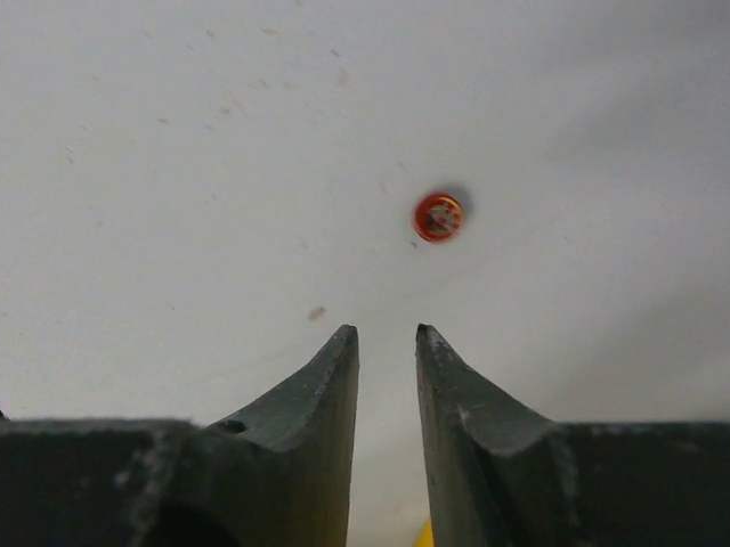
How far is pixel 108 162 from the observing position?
0.232 m

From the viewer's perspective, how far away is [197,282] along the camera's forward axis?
0.854 feet

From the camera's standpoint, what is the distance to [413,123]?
0.238m

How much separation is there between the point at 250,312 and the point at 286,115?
0.349 feet

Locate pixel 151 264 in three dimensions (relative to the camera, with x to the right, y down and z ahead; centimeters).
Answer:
(-10.8, -0.4, 25.4)

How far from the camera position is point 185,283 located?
260mm

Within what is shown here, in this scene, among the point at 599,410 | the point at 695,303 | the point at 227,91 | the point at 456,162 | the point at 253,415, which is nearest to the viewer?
the point at 253,415

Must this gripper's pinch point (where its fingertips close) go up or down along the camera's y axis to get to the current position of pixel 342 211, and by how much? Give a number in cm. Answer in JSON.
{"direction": "up", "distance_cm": 5.0}

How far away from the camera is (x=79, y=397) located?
0.281 meters

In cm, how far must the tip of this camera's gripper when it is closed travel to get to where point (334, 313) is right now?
12.9

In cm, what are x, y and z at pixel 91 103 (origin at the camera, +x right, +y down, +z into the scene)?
(-12.0, -7.5, 22.1)

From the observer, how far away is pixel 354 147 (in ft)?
0.787

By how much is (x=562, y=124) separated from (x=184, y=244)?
202 millimetres

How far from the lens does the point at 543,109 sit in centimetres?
24.1

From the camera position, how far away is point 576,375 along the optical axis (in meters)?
0.313

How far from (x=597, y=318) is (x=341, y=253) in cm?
16.4

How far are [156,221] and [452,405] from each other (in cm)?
20.5

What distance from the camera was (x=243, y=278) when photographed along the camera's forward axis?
262 millimetres

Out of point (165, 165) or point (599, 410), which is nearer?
point (165, 165)

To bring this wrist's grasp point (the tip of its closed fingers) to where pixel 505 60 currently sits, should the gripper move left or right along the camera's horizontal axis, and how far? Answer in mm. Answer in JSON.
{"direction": "right", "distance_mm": 60}

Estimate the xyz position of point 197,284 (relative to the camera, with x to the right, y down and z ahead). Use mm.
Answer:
(-87, 6, 261)

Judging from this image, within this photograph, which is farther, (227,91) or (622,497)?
(227,91)

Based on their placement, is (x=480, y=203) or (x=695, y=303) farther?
(x=695, y=303)

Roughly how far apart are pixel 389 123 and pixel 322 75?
0.125 ft

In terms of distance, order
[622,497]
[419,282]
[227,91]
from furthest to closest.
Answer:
[419,282]
[227,91]
[622,497]

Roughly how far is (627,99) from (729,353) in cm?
19.9

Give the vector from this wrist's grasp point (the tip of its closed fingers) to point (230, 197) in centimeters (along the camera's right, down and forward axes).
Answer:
(-7.2, -5.5, 9.5)
